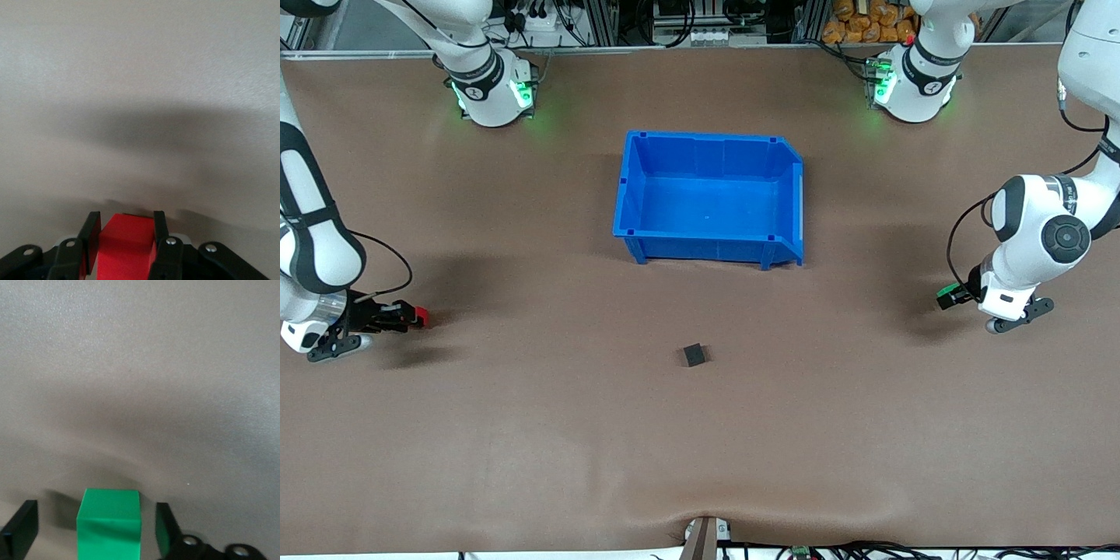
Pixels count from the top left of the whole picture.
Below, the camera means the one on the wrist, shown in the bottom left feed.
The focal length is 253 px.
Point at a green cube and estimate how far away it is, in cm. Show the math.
Pixel: (108, 541)
Edge pixels: (77, 530), (141, 532)
Size in pixels = √((141 - 77)² + (532 - 530)²) = 64 px
True size ≈ 3.3 cm
Depth = focal length × true size / size in pixels = 253 × 3.3 / 64 = 13.0 cm
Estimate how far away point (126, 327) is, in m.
0.134
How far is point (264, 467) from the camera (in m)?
0.143
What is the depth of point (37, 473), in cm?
15.4
